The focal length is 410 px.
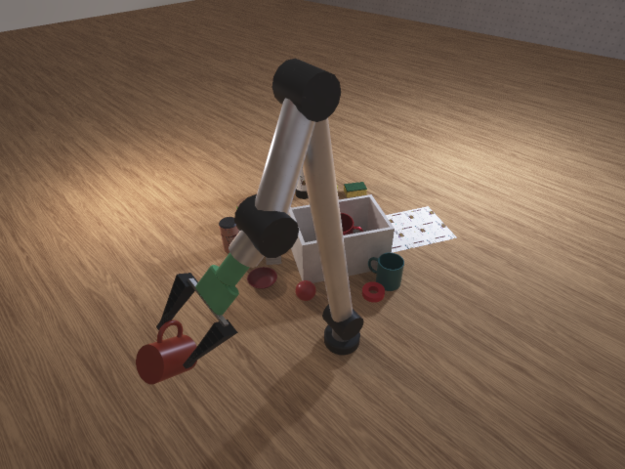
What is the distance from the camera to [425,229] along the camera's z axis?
1562mm

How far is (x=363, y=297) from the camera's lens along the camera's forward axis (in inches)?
51.05

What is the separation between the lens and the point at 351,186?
5.695 ft

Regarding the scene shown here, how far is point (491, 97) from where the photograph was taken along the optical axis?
257.7cm

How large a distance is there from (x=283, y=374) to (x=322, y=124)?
0.696 meters

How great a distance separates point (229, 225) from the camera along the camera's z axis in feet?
4.591

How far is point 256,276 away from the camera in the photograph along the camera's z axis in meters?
1.371

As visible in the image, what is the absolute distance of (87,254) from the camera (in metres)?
1.477

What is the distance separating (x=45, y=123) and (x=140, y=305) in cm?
169.7

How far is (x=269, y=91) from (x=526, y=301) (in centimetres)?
206.8

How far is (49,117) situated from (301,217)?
1.927m

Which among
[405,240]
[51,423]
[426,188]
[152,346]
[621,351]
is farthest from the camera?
[426,188]

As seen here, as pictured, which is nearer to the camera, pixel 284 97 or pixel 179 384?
pixel 284 97

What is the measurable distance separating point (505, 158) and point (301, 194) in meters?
1.022

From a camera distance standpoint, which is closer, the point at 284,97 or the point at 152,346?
the point at 284,97

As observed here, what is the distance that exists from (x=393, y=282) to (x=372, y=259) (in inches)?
3.87

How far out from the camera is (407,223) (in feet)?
5.224

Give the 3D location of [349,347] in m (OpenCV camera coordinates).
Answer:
(0.099, 0.306, 1.117)

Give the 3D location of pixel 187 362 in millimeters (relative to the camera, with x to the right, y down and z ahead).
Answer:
(-229, 236, 758)

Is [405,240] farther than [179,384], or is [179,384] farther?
[405,240]

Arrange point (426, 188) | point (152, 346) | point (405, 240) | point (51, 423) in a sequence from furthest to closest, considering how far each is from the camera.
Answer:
point (426, 188) > point (405, 240) > point (51, 423) > point (152, 346)

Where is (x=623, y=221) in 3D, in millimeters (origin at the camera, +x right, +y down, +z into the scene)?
(1195, -51, 1583)

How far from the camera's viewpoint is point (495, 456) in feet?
3.035
